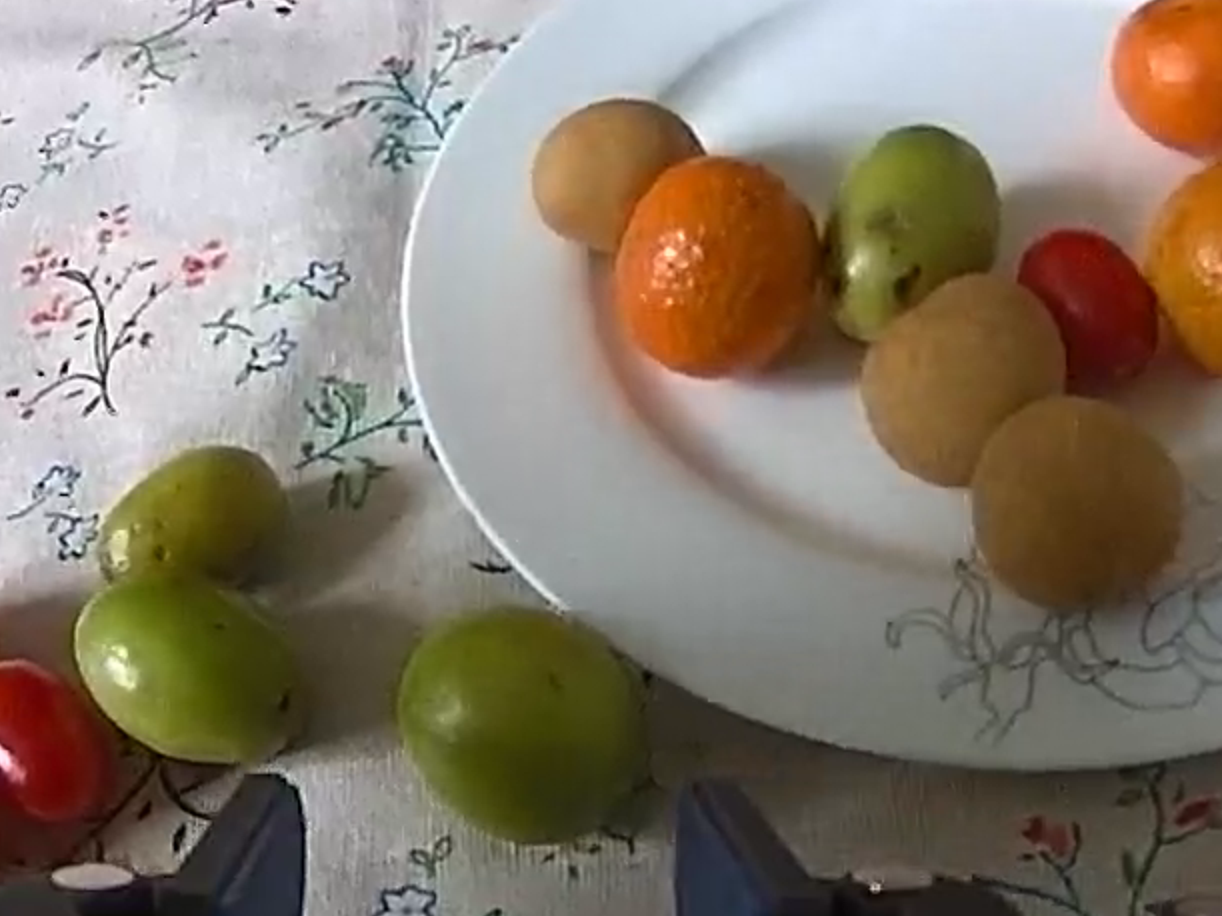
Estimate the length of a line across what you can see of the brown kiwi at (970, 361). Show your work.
Physical span ≈ 3.0 cm
Edges: (883, 449), (1033, 299)
Span in the image = √((1033 − 883)² + (449 − 299)²) = 212 px
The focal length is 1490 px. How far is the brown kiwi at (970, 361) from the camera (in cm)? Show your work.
Depth = focal length × physical span / span in the image = 1490 × 3.0 / 212 = 21.1 cm
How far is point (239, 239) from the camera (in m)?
0.29
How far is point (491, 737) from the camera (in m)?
0.18
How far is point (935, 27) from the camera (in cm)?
26.9
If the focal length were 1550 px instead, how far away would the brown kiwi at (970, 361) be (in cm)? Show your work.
Depth = focal length × physical span / span in the image = 1550 × 3.0 / 212 = 21.9 cm
